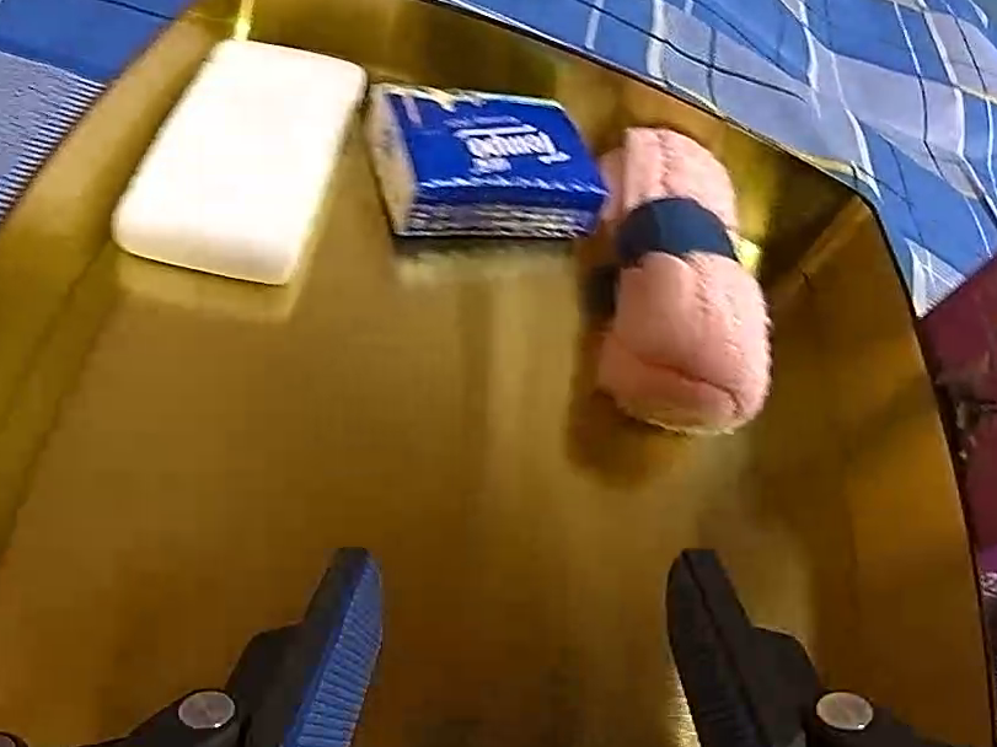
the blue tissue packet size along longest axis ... 77 mm
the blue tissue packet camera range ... 233 mm
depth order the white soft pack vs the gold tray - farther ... the white soft pack
